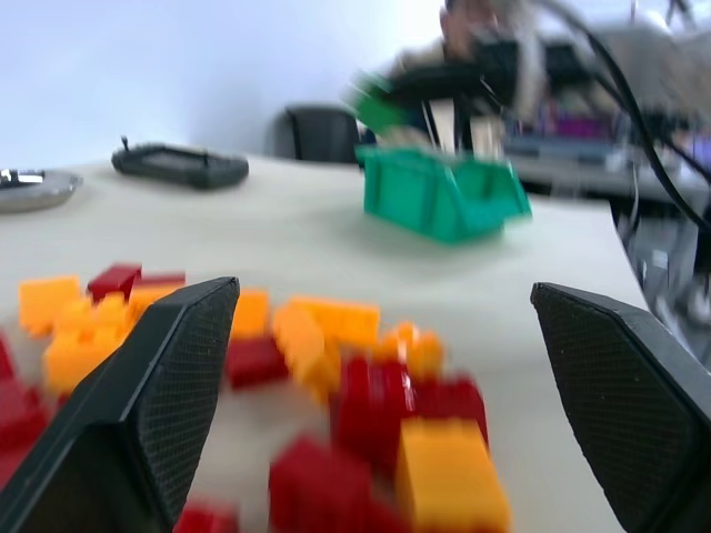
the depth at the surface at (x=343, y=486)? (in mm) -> about 139mm
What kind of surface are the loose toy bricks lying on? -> A white tabletop
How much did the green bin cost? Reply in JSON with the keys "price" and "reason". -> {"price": null, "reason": "The photo can't show what the bin cost."}
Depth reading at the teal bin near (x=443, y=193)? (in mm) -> about 447mm
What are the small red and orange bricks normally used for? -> They are normally snapped together to build things in play.
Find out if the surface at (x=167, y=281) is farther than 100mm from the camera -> yes
